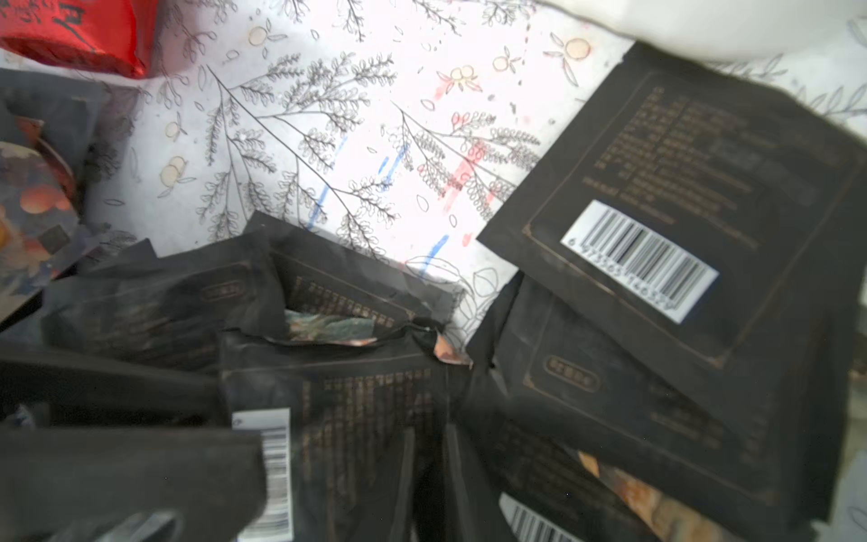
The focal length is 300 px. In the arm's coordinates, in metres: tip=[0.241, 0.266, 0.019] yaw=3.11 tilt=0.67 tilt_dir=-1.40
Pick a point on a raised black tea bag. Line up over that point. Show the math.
Raised black tea bag: pixel (356, 403)
Where the gripper would land: (431, 444)
Offset right in the picture ≈ -0.023 m
Offset up in the picture ≈ 0.011 m
Picture right, in the arm's axes = (cos(yaw), sin(yaw)) = (cos(3.11), sin(3.11)) = (-1.000, 0.032)
Picture up, in the arm's axes = (-sin(yaw), cos(yaw)) = (-0.032, -1.000)
Move = offset right × picture right + offset up × picture up = -0.023 × (-1.000, 0.032) + 0.011 × (-0.032, -1.000) = (0.023, -0.012) m
New position = tip + move = (0.241, 0.266) + (0.023, -0.012) = (0.264, 0.254) m
Distance to move = √(0.023² + (-0.012)²) = 0.026 m
Lined up to begin with (within 0.02 m)? 0.026 ≥ 0.02, so no
